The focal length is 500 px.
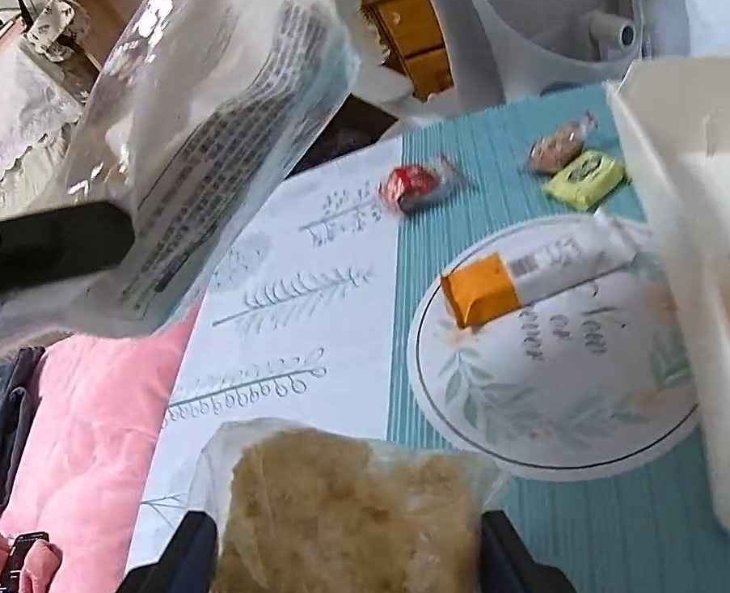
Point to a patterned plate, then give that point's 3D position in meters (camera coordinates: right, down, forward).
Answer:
(554, 359), at (0.110, 0.033, 0.271)

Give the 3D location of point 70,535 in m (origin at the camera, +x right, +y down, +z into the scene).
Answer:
(-0.408, 0.312, 0.533)

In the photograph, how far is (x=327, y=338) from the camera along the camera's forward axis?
36.4 cm

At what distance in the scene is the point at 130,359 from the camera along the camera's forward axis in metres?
0.731

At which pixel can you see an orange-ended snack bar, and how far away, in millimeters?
[529, 274], 298 millimeters

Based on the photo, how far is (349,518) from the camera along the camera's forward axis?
0.331ft

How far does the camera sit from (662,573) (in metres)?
0.166

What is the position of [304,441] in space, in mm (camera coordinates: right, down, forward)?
(-15, 36, 118)

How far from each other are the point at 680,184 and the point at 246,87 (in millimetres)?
343

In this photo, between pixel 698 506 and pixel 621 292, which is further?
pixel 621 292

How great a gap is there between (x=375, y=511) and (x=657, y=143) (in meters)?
0.372

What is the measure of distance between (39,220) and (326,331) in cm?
27.9

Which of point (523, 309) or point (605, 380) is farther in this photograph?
point (523, 309)

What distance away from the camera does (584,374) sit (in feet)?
0.840

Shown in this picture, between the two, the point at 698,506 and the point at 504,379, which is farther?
the point at 504,379

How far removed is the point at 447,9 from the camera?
1.626 feet

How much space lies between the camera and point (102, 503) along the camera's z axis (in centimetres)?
54.6

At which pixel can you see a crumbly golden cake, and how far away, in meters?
(348, 549), 0.096 meters

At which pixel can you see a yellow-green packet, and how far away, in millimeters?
(586, 179), 341 millimeters

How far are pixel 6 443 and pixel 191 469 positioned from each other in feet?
2.307

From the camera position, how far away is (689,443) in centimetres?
20.1
